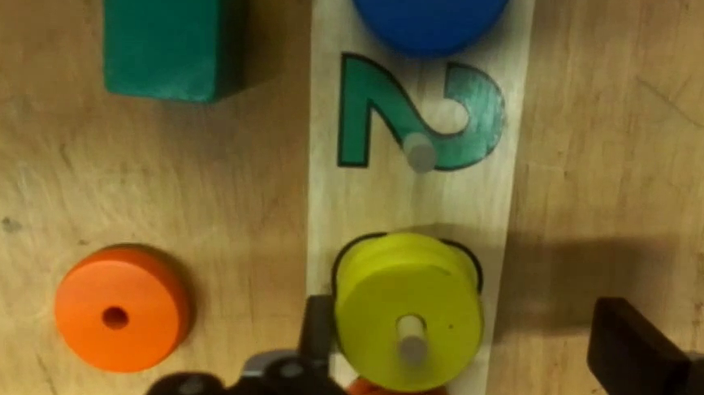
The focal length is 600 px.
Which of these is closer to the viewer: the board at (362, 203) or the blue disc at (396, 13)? The blue disc is the nearer one.
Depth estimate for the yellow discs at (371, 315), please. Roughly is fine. 147 millimeters or so.
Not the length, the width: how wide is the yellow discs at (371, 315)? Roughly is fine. Looks like 37 millimeters.
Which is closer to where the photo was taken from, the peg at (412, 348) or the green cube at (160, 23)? Closer: the green cube
